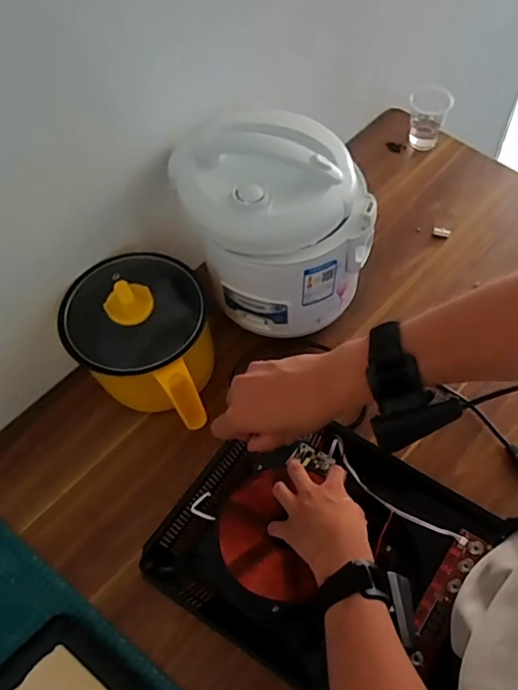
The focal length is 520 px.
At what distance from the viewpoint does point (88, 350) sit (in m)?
0.719

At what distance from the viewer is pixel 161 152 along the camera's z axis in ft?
2.349

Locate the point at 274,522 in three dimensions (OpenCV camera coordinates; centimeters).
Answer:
(1.7, 19.4, 54.5)

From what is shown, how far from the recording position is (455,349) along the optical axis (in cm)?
35.6

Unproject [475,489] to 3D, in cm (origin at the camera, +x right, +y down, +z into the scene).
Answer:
(27.7, 18.5, 62.5)

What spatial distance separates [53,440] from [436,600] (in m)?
0.533

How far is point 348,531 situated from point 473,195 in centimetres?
66.5

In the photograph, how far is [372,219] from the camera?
2.058 ft

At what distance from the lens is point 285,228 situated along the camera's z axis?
0.605 meters

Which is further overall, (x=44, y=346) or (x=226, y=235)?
(x=44, y=346)

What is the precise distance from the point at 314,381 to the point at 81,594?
0.419 m

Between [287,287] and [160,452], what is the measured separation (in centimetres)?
27.3

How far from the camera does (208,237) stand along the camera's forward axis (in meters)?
0.634

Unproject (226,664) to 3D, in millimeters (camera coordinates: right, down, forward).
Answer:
(-37, 364, 548)

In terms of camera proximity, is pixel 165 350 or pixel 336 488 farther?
pixel 165 350

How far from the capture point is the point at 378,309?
0.786 meters

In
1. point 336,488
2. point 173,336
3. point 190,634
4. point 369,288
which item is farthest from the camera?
point 369,288

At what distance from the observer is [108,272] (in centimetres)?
71.0

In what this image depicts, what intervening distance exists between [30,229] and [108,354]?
0.620 ft

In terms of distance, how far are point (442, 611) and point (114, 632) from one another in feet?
1.218

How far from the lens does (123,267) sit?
0.707 m

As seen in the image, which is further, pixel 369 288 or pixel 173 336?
pixel 369 288

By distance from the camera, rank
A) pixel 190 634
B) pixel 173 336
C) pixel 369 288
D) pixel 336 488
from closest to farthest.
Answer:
pixel 336 488 < pixel 190 634 < pixel 173 336 < pixel 369 288
